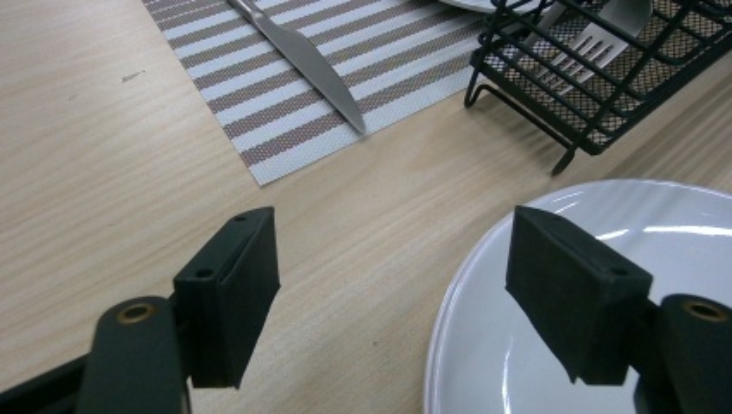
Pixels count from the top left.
**Question:** How far off is the white plate @ (682,225) from whoever took this picture in metres?
**Answer:** 0.163 m

**Question:** Distance from the spot at (435,111) to the knife @ (302,66) in metres?
**Answer:** 0.085 m

**Question:** Is the distance from the camera to the basket @ (596,95) smaller than the distance from the camera to the spot at (693,147)? True or false?
**Answer:** true

**Question:** Need depth of the spot at (435,111) from the camera. Give it in metres.
**Answer:** 0.217 m

**Question:** How far is the knife @ (302,66) from me, looking through this camera in metres?
**Answer:** 0.227 m

**Question:** Could you estimate how far the spot at (577,187) is from the camera in metres?
**Answer:** 0.163 m

**Question:** Give me the direct distance from the spot at (31,245) to the basket @ (596,95). Give it in metres.
**Answer:** 0.250 m

